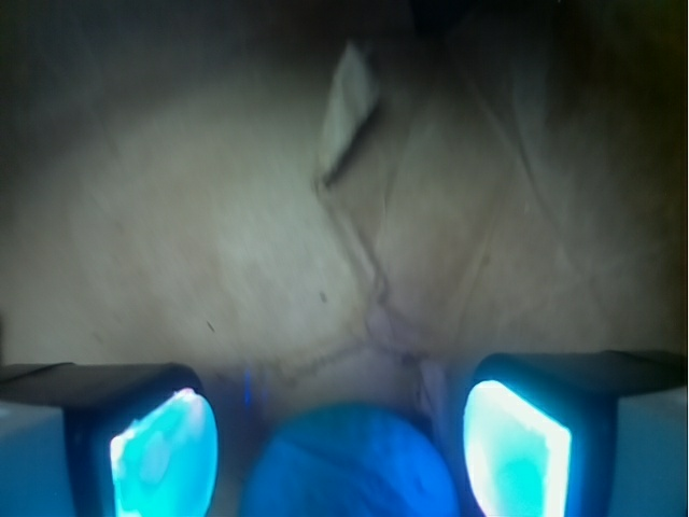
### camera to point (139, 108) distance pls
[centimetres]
9.0 centimetres, roughly.

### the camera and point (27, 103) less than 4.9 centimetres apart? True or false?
false

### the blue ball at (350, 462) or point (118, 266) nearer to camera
It looks like the blue ball at (350, 462) is nearer.

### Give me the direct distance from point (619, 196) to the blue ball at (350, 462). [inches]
About 3.3 inches apart.

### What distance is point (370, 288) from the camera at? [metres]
Depth: 0.085 metres.

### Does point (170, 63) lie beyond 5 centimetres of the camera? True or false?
true

